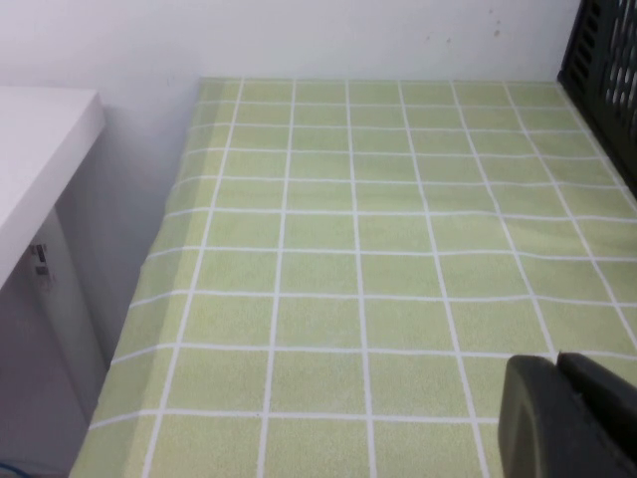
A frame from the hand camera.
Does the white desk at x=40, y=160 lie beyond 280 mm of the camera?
Yes

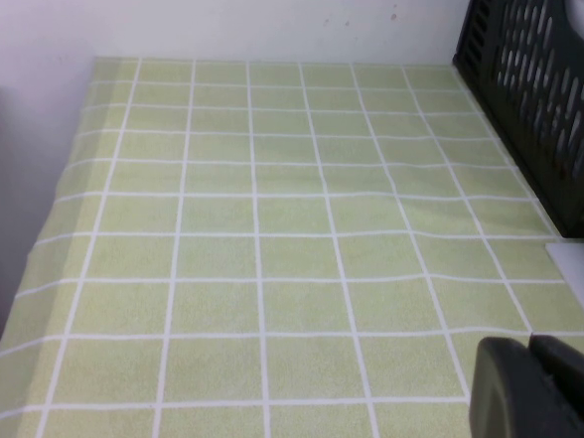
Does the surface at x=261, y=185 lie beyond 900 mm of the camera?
No

